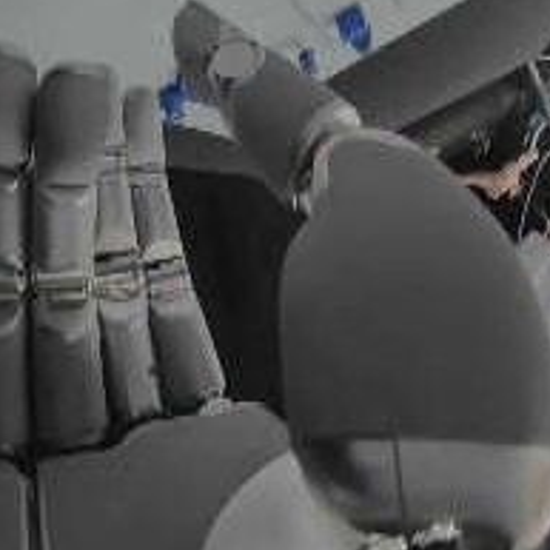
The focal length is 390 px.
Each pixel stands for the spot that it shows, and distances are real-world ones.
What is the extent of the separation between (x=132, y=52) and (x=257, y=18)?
0.091 m

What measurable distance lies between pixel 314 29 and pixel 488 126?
1.610 metres

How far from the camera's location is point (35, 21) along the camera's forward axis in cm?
16.2

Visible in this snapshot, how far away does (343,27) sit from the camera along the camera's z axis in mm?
259

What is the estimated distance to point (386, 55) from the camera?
392 mm

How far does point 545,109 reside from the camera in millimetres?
1094

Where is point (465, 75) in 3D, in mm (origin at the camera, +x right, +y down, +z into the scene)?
(333, -257, 572)

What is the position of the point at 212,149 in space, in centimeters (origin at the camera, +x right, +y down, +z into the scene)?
(-8.0, -12.9, 47.6)

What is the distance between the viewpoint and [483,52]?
0.491 m

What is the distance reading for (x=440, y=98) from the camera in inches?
25.55

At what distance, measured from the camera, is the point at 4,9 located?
144 mm

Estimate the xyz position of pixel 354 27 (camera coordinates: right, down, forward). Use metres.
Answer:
(0.062, -0.144, 0.255)

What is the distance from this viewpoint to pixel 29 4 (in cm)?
15.0

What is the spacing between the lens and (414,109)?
667 mm

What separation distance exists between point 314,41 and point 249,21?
0.081 meters
